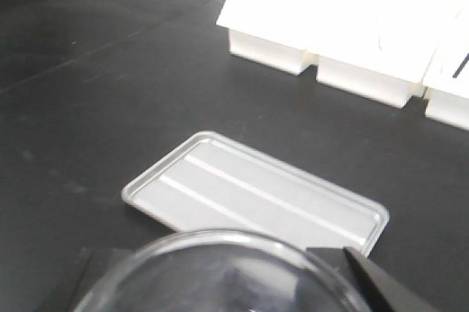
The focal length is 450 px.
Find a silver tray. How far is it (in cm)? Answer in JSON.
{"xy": [215, 182], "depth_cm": 48.3}
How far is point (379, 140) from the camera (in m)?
0.555
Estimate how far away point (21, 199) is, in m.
0.464
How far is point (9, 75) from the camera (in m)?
0.677
